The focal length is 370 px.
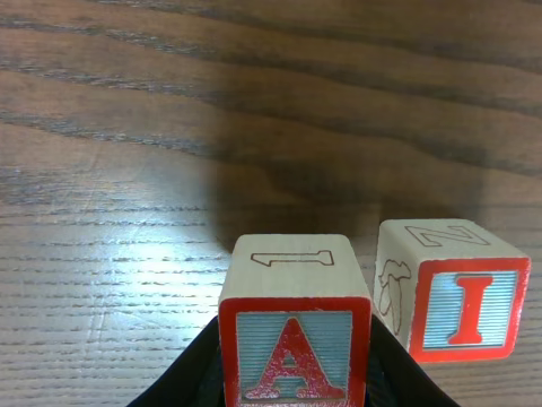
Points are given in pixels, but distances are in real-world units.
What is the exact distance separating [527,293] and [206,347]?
0.115 meters

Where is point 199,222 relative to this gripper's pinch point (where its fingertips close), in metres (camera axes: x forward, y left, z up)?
(0.017, 0.026, 0.028)

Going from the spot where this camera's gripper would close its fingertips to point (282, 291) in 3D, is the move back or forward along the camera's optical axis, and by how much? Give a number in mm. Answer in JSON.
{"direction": "back", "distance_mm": 20}

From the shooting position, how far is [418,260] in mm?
87

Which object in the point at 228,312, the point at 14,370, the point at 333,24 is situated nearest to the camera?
the point at 228,312

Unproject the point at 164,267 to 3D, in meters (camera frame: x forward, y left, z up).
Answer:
(0.116, 0.033, -0.020)

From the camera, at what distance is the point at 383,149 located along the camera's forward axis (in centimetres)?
10.8

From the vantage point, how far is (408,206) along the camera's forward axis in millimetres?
113

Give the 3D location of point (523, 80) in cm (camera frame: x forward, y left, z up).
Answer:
(10.3, -7.5, 3.6)

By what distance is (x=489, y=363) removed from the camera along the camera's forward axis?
0.430 feet

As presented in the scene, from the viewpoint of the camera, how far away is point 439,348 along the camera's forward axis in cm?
9.3

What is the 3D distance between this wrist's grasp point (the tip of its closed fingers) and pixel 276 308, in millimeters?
26

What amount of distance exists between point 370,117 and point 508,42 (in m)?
0.045

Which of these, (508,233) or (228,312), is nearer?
(228,312)

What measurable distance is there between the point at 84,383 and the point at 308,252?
94mm

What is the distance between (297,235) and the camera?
0.099 meters

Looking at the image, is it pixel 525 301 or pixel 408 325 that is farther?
pixel 525 301

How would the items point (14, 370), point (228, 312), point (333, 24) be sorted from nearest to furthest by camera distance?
point (228, 312) < point (333, 24) < point (14, 370)

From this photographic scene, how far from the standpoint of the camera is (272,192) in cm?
11.0

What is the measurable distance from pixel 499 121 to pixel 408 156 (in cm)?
3.0

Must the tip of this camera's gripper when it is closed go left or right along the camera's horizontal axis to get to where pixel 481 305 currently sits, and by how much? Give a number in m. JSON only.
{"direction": "right", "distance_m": 0.049}

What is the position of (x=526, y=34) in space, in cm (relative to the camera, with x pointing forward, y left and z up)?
(10.0, -7.3, 4.8)

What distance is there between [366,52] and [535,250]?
3.46 inches

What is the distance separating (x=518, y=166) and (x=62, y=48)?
136 mm

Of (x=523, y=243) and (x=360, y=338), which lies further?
(x=523, y=243)

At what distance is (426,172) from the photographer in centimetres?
11.0

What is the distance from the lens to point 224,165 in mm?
108
